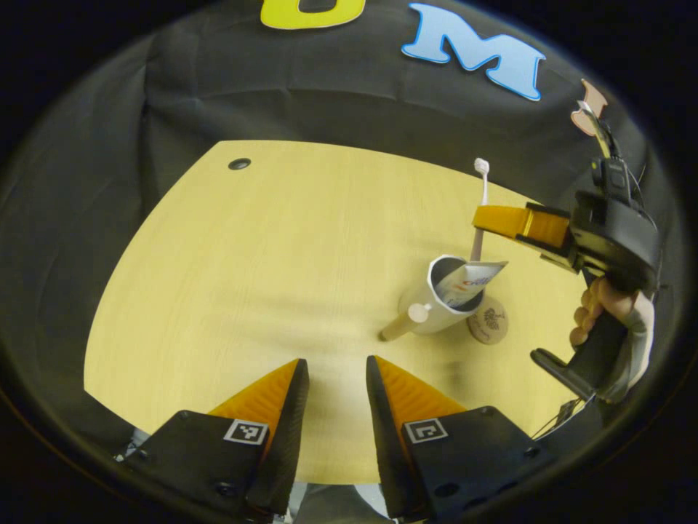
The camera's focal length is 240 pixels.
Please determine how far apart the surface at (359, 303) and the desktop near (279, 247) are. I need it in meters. 0.148 m
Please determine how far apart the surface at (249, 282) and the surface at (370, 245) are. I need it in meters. 0.190 m
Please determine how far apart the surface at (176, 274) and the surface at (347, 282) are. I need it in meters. 0.261 m
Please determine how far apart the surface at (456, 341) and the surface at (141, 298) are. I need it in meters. 0.476 m
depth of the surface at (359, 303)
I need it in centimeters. 30.1 cm
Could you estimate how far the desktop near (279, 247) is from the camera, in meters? 0.331 m
